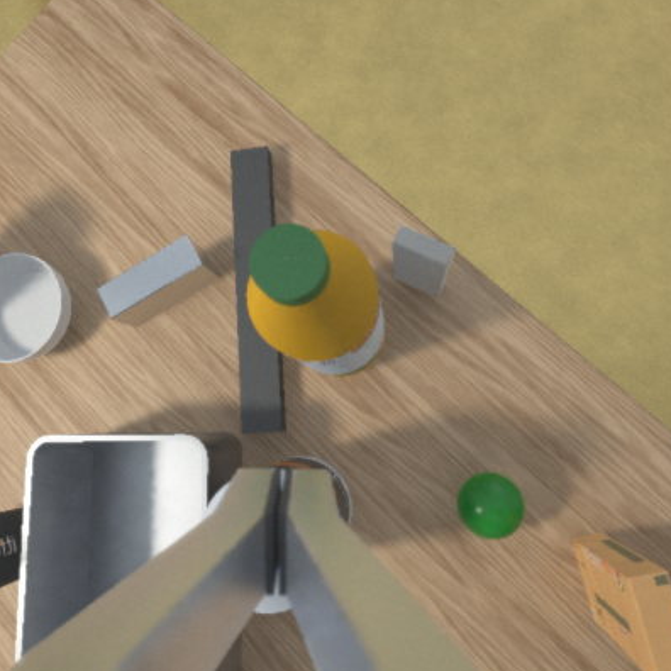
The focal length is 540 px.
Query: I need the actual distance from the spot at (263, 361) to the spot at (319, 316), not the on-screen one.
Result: 5.8 in
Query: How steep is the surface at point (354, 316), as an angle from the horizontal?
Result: 63 degrees
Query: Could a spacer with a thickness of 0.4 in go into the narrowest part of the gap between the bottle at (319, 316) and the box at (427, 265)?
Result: yes
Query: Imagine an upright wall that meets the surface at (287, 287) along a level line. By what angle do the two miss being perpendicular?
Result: 0 degrees
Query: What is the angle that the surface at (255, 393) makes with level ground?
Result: 0 degrees
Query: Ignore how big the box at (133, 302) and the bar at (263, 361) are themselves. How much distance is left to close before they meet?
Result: 0.6 in
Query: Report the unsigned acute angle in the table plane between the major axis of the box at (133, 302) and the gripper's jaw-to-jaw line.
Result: 30 degrees
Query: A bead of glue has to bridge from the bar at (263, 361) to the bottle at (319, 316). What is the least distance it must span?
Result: 0.4 in
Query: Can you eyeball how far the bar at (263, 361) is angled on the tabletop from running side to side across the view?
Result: 86 degrees
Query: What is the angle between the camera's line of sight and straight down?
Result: 11 degrees
